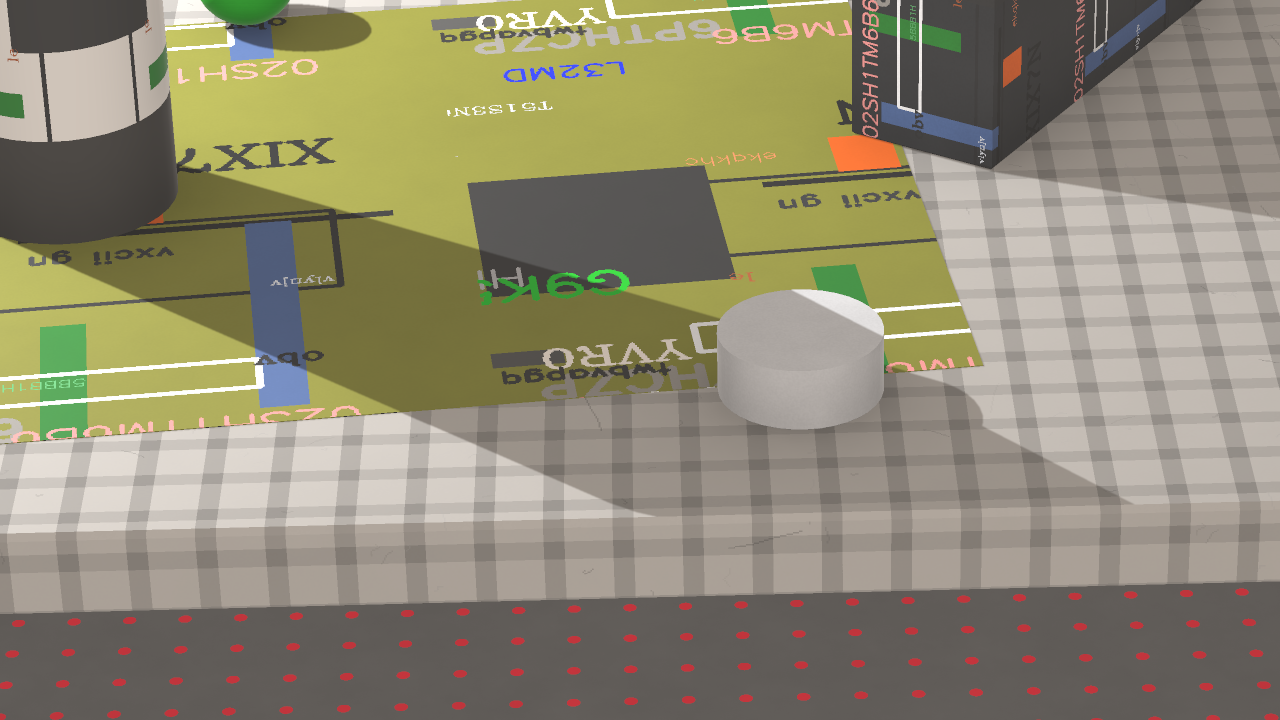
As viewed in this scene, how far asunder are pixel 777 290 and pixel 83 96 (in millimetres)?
247

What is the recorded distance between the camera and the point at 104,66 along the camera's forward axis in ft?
5.01

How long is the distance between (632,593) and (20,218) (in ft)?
0.95

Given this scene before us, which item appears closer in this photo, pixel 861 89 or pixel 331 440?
pixel 331 440

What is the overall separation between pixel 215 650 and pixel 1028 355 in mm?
1513

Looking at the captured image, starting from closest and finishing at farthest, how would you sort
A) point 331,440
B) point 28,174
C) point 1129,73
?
point 331,440, point 28,174, point 1129,73

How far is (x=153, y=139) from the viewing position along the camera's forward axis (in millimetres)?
1558

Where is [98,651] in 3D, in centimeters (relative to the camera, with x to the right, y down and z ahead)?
(-35.4, 19.1, 291.9)

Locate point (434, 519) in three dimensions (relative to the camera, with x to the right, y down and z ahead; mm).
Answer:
(-64, 50, 1391)

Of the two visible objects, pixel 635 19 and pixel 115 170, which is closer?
pixel 115 170

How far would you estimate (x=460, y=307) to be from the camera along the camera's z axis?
4.951ft

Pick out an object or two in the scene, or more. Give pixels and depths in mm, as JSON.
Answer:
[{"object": "cap", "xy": [800, 359], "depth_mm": 1428}]

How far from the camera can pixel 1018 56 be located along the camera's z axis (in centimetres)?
158.1

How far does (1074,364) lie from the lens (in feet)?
4.81

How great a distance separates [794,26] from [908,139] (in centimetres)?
11.1

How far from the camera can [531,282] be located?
1.52 metres

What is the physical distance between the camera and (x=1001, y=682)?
9.388ft

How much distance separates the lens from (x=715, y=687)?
112.78 inches
